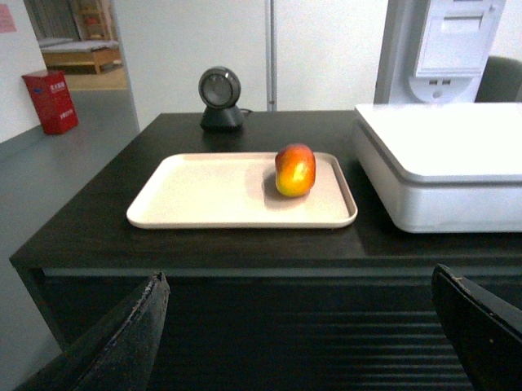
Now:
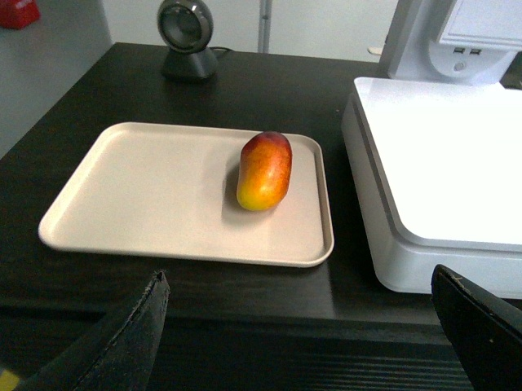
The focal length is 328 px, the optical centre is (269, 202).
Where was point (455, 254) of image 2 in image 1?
[450, 189]
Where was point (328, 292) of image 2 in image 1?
[358, 242]
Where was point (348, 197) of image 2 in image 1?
[364, 187]
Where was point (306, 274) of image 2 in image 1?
[338, 234]
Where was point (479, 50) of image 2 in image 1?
[449, 81]
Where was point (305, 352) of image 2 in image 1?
[346, 292]
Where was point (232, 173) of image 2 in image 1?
[269, 179]
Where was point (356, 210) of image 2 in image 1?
[371, 194]
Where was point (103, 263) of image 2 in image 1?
[177, 235]
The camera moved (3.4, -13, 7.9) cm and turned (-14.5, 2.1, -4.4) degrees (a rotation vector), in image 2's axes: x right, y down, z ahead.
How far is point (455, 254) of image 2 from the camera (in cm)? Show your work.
Match in image 1: (450, 189)
Lens distortion: small
Without the rotation = (450, 189) rotated by (14.5, -2.1, 4.4) degrees = (445, 118)
Disparity in y = 118 - 254 = -136 px
Pixels from centre = 118 - 202 = -84 px
Depth = (focal length × move down - pixels from centre × move ahead) / disparity = (328 × (-13) - (-84) × 7.9) / (-136) = (-4264 - (-663.6)) / (-136) = -3600.4 / (-136) = 26.5 cm
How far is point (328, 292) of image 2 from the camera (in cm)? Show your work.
Match in image 1: (358, 242)
Lens distortion: small
Without the rotation = (358, 242) rotated by (14.5, -2.1, 4.4) degrees = (345, 165)
Disparity in y = 165 - 292 = -127 px
Pixels from centre = 165 - 202 = -37 px
Depth = (focal length × move down - pixels from centre × move ahead) / disparity = (328 × (-13) - (-37) × 7.9) / (-127) = (-4264 - (-292.3)) / (-127) = -3971.7 / (-127) = 31.3 cm
